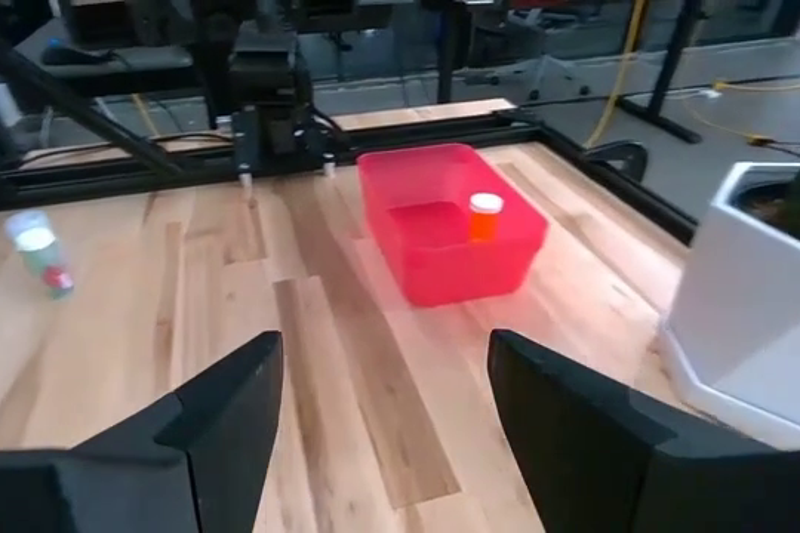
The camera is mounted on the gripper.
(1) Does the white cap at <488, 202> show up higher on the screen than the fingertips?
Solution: yes
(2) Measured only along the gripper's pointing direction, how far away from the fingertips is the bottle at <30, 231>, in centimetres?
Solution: ~29.9 centimetres
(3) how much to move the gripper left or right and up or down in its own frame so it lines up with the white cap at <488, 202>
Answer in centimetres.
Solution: 11.3 centimetres right, 4.0 centimetres down
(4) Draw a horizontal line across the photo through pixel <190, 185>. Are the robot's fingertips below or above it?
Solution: below
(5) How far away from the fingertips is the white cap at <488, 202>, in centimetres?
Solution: ~34.7 centimetres
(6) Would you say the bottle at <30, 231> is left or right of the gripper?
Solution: left
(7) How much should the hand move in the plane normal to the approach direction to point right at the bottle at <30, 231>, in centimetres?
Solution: 28.5 centimetres left, 5.9 centimetres down
